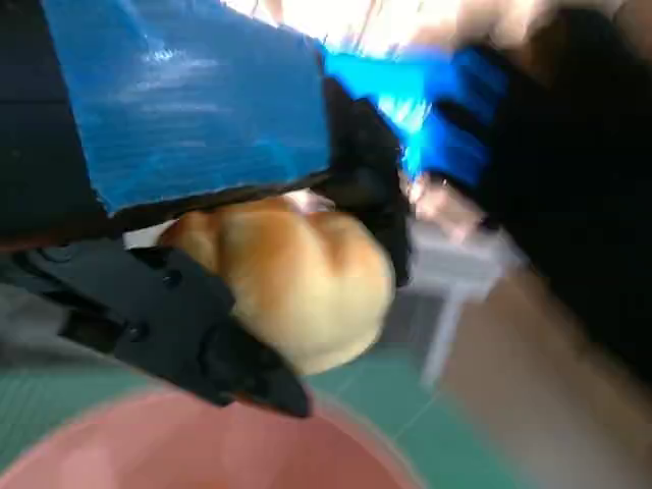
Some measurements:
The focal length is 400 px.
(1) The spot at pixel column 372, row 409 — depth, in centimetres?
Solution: 39.0
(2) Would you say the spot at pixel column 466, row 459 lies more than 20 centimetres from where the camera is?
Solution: Yes.
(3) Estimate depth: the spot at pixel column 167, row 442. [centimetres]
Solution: 24.2
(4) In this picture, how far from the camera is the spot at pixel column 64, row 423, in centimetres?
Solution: 31.0
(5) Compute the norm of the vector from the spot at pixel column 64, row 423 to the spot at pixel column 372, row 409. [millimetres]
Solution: 264
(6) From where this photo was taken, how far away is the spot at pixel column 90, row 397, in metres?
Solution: 0.339
